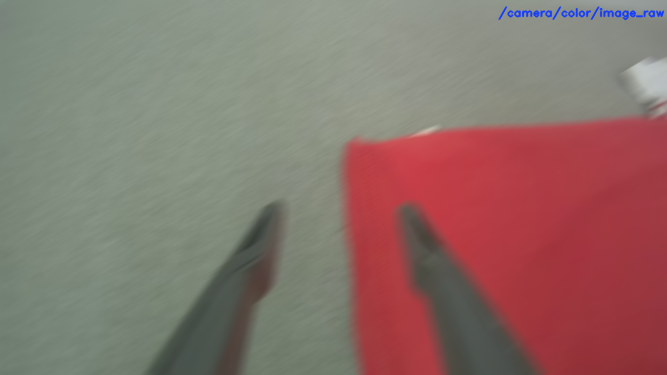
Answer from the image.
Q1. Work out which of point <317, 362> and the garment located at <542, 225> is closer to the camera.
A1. That would be point <317, 362>.

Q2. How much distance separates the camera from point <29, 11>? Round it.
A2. Approximately 25 cm.

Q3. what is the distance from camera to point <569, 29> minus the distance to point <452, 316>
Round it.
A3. Point <569, 29> is farther by 22 cm.

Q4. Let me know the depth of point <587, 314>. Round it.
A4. Around 15 cm.

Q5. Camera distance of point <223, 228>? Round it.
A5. Roughly 16 cm from the viewpoint.

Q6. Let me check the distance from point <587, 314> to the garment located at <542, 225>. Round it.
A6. Roughly 5 cm in a straight line.

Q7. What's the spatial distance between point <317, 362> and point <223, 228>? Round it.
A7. Around 9 cm, point to point.

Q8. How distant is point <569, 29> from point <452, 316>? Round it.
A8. Roughly 36 cm in a straight line.

